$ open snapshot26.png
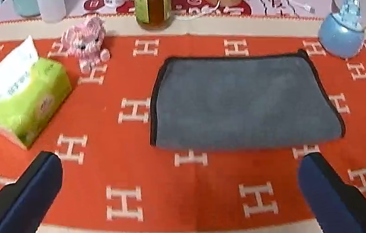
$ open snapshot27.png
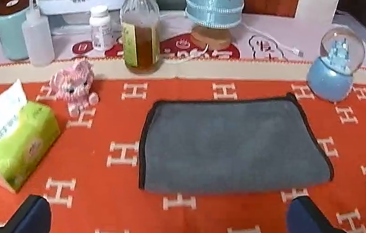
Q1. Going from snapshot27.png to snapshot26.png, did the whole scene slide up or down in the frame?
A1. Up

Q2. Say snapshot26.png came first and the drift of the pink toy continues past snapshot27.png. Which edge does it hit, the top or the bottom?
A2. The bottom

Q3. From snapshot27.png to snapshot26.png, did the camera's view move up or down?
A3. Down

